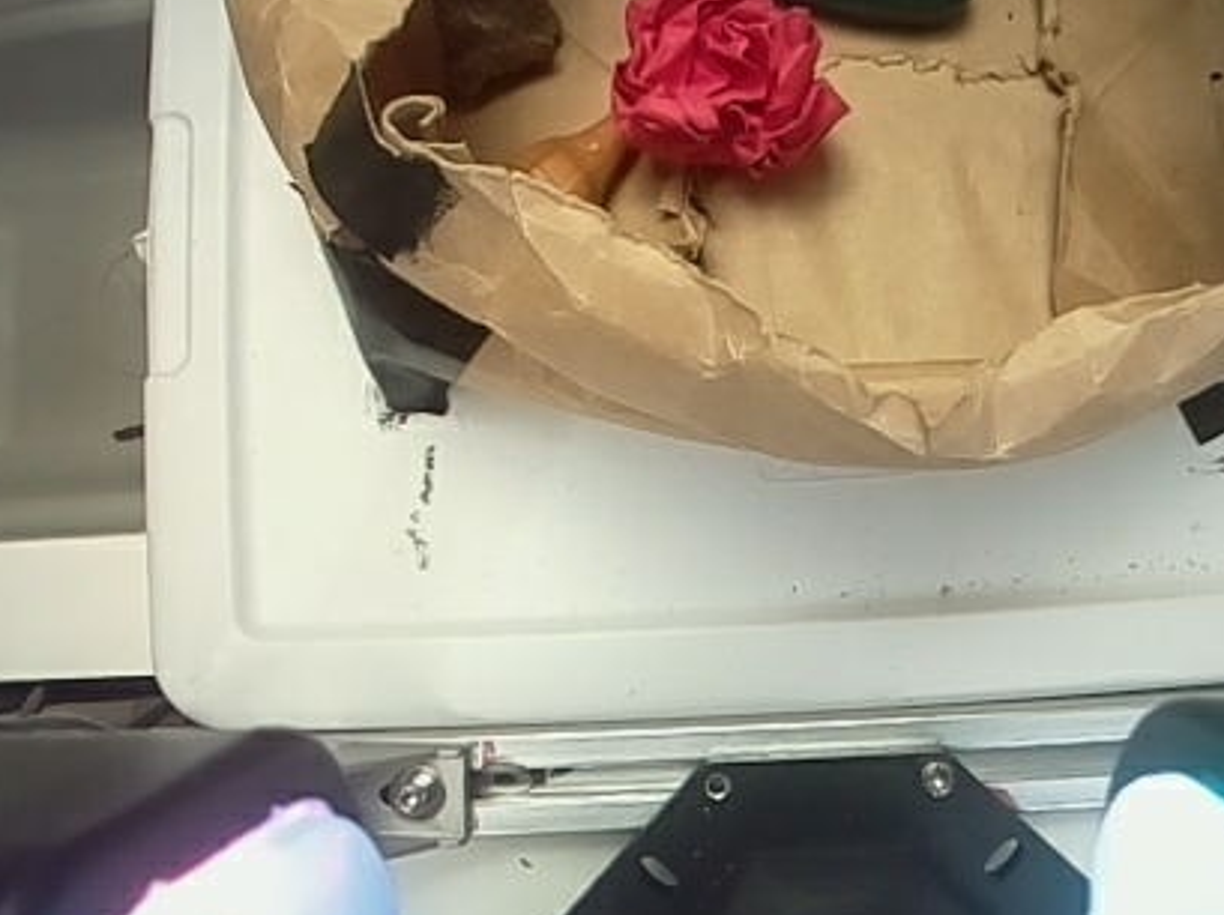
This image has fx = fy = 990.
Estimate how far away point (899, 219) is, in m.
0.289
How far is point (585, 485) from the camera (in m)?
0.291
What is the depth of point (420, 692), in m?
0.287
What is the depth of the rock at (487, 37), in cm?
29.8
